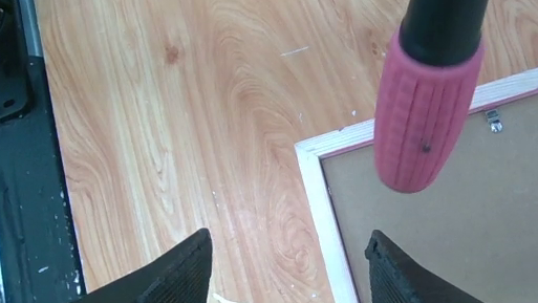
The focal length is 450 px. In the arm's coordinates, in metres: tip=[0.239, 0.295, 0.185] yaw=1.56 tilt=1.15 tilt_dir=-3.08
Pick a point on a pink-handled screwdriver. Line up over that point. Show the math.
Pink-handled screwdriver: pixel (436, 48)
Spot straight below the gripper: (336, 275)
Gap right in the picture: about 0.043 m
Gap up in the picture: about 0.025 m
Picture right, in the arm's axes = (cos(yaw), sin(yaw)) = (cos(1.56), sin(1.56)) = (0.011, 1.000)
Picture up, in the arm's axes = (-sin(yaw), cos(yaw)) = (-1.000, 0.011)
Move = gap right * picture right + gap up * picture up = 0.043 * (0.011, 1.000) + 0.025 * (-1.000, 0.011) = (-0.025, 0.043) m
Goal = tip + move = (0.239, 0.295) + (-0.025, 0.043) = (0.214, 0.338) m
Length of the move = sqrt((-0.025)^2 + 0.043^2) = 0.050 m
Lined up to begin with (within 0.02 m)? 0.050 >= 0.02, so no
